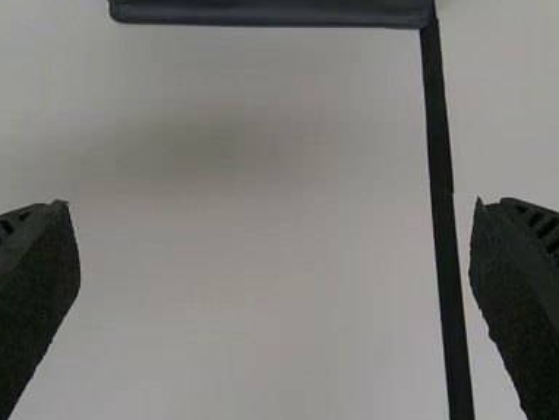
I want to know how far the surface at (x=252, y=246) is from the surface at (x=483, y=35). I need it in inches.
approx. 11.3 in

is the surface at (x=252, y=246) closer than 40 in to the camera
yes

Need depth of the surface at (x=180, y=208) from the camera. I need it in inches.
approx. 18.4 in

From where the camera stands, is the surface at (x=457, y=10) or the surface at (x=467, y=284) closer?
the surface at (x=467, y=284)

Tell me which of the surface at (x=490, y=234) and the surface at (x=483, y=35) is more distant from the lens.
the surface at (x=483, y=35)

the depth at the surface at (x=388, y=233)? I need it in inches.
approx. 17.8 in

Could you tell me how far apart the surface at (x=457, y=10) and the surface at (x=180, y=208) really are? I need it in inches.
approx. 12.4 in

